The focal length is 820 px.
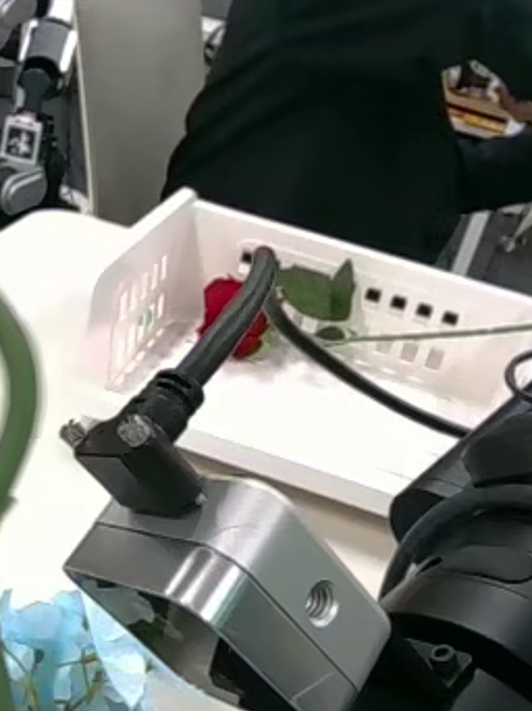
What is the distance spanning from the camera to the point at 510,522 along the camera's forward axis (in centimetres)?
20.9

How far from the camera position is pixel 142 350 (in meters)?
0.728

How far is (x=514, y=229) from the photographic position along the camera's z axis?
3.847m

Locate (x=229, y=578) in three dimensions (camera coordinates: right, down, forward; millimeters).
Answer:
(-5, 32, 116)

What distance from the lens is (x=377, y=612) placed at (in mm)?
135

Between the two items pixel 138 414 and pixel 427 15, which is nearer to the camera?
pixel 138 414

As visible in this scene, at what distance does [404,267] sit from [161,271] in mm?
226

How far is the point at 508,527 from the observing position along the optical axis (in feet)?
0.682

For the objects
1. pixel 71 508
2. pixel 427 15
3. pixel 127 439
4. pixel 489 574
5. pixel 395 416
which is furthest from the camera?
pixel 427 15

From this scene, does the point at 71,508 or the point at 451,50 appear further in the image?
the point at 451,50

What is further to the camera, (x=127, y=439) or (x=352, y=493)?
(x=352, y=493)

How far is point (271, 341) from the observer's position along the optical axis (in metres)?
0.799

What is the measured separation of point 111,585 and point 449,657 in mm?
75

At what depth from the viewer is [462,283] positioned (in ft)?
2.537

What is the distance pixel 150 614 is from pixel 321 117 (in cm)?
88.2

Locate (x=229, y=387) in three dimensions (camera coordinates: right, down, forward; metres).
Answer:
(-0.032, 0.029, 0.712)

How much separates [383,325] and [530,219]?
3.381m

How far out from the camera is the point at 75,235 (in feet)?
3.114

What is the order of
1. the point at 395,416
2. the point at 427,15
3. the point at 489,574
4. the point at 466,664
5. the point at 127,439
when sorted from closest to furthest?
the point at 127,439 → the point at 466,664 → the point at 489,574 → the point at 395,416 → the point at 427,15

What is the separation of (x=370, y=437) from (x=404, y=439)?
3.2 cm

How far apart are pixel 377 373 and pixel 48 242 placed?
40.1 cm

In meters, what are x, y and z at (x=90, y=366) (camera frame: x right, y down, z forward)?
(-0.136, 0.009, 0.624)

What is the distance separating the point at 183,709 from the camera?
16.72 inches
